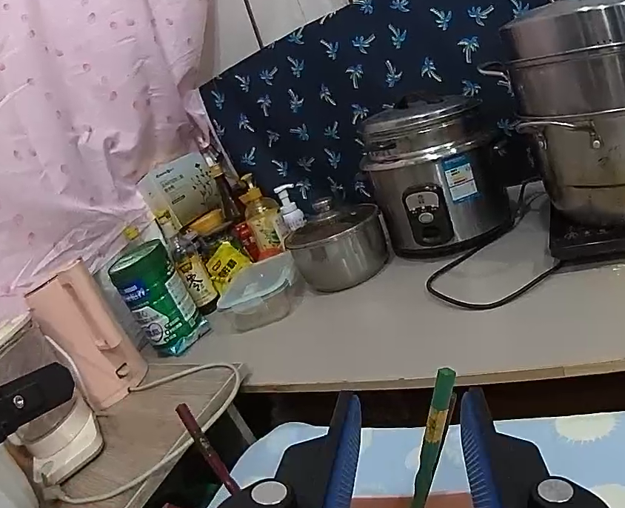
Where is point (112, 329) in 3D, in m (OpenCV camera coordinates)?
(-0.328, 0.112, 0.688)

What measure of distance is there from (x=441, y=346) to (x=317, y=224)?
1.250ft

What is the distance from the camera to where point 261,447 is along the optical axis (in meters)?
0.554

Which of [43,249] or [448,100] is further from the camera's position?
[43,249]

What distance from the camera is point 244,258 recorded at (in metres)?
1.029

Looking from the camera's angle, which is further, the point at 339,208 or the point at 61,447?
the point at 339,208

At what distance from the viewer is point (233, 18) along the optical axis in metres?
1.180

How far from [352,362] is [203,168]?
81.7cm

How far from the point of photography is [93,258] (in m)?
0.918

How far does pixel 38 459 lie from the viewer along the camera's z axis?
22.44 inches

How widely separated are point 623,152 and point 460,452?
0.421m

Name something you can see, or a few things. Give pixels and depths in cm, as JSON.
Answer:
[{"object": "red chopstick", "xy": [208, 447], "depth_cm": 28.7}, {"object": "green chopstick", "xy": [428, 462], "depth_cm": 20.9}]

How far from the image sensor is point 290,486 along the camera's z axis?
3.08 inches

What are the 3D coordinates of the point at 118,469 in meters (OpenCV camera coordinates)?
(-0.275, 0.276, 0.531)

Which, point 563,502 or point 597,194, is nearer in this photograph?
point 563,502

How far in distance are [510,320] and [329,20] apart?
782mm

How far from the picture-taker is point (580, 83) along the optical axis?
47.5 cm

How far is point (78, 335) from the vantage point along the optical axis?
687 mm
